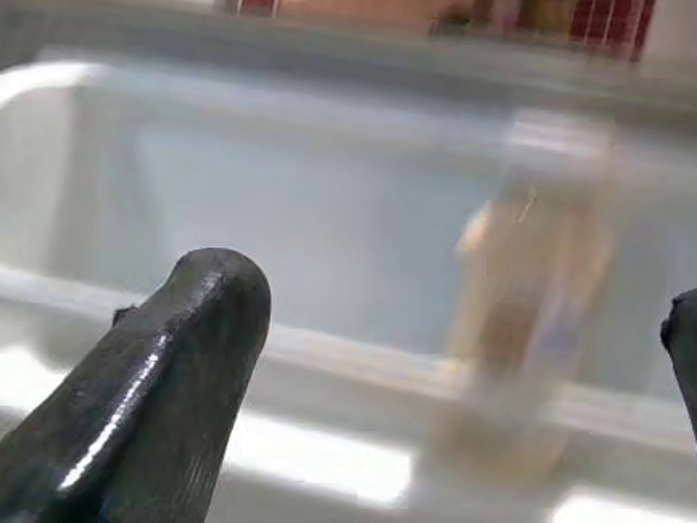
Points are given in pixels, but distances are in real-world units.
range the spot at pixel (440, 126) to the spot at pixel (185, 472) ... 20.6 cm
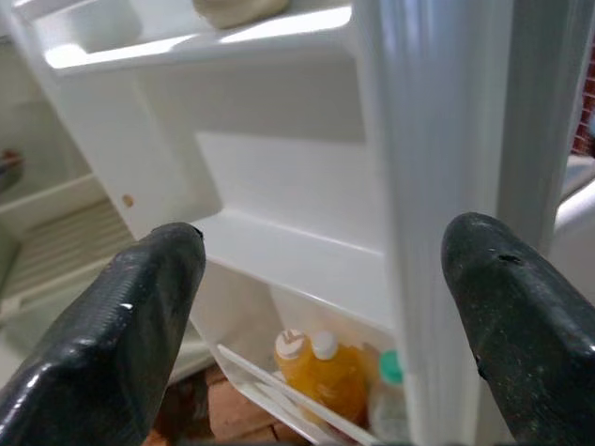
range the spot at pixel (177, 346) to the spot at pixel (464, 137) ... 15.1 cm
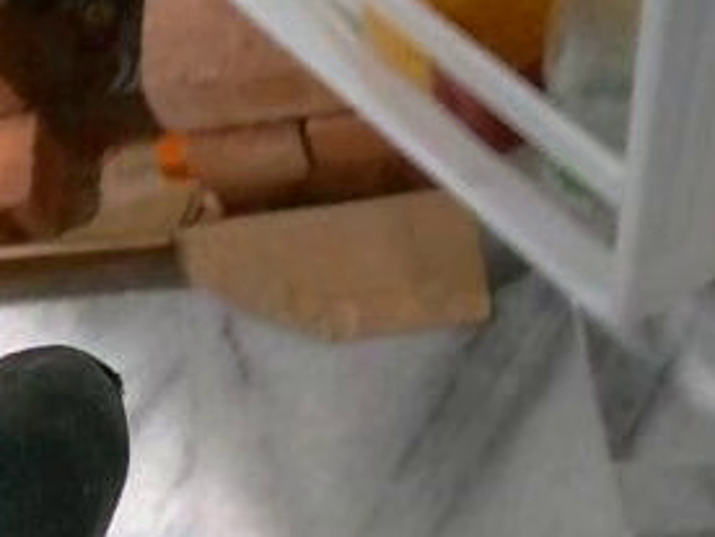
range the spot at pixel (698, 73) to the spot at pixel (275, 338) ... 56.0 cm
